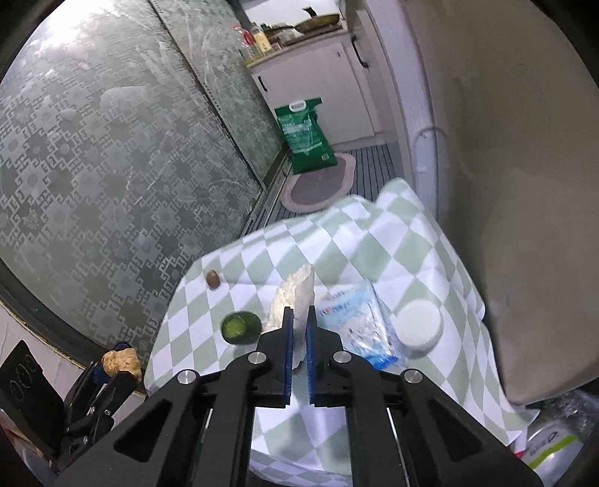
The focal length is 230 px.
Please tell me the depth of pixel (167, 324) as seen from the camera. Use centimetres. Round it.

about 23cm

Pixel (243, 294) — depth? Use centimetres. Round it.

about 22cm

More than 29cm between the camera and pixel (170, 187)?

yes

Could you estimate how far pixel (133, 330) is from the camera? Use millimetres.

about 431mm

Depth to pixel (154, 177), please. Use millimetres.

about 530mm

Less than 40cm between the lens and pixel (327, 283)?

yes

